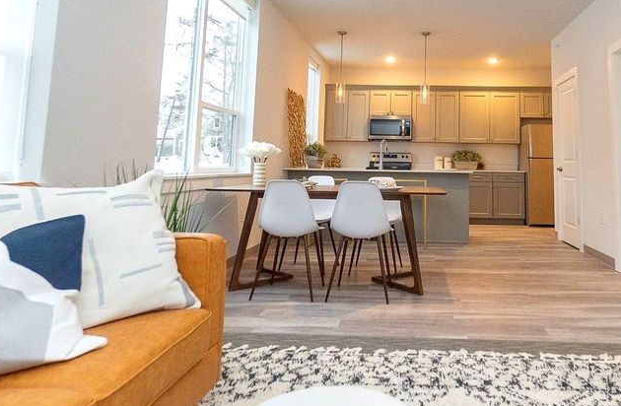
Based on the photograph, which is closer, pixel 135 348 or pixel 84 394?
pixel 84 394

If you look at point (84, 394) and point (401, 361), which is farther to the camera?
point (401, 361)

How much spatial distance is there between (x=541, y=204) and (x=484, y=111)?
77.3 inches

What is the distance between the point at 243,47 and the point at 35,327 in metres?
3.89

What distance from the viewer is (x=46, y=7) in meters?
1.85

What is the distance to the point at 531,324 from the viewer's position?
2257 mm

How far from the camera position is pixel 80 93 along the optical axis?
2022mm

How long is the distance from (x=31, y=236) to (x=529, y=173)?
7.48 m

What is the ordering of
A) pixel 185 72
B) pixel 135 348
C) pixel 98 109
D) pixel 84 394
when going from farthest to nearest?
pixel 185 72 > pixel 98 109 > pixel 135 348 > pixel 84 394

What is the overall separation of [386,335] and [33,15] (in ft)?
7.85

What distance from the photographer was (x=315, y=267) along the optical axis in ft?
12.2

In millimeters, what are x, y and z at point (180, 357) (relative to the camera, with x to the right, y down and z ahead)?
(-349, 415, 1030)

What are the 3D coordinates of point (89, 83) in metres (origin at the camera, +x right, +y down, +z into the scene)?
(-1.19, -0.65, 2.07)

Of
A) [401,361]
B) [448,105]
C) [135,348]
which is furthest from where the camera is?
[448,105]

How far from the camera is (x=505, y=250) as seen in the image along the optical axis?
4.61 meters

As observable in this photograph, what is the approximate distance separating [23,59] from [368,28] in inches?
180

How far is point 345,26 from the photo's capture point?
17.6ft

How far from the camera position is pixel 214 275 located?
50.6 inches

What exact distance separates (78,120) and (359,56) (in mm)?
5671

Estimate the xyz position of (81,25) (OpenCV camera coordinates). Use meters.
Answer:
(-1.19, -0.93, 2.00)

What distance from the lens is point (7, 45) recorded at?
5.78ft

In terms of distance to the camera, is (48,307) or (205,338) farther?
(205,338)

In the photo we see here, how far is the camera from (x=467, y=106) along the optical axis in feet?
24.0
